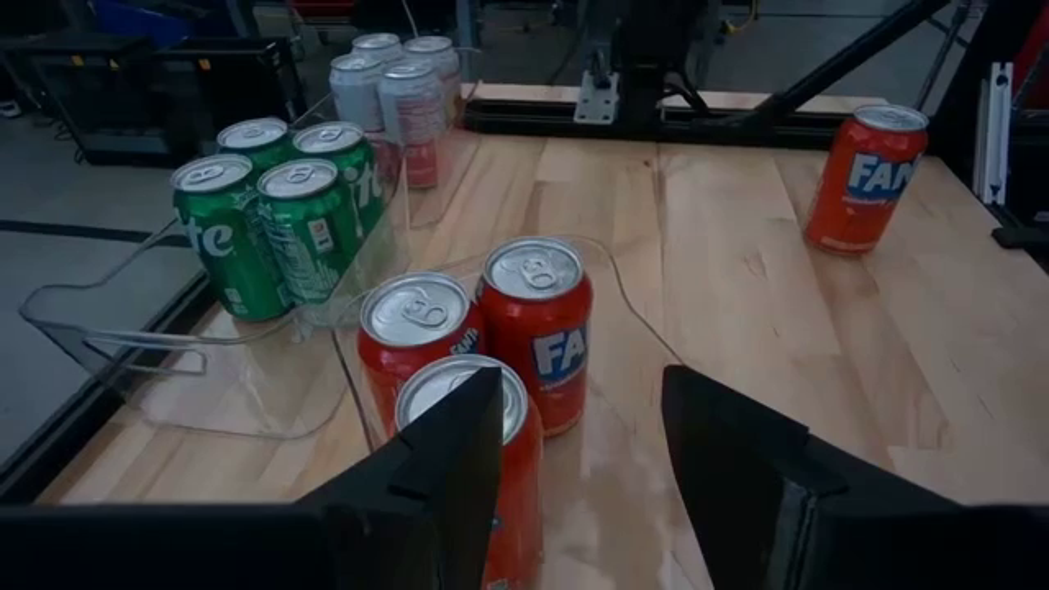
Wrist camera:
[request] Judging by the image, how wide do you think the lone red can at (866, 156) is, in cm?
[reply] Roughly 6.6 centimeters.
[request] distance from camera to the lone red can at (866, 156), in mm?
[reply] Roughly 430 millimeters.
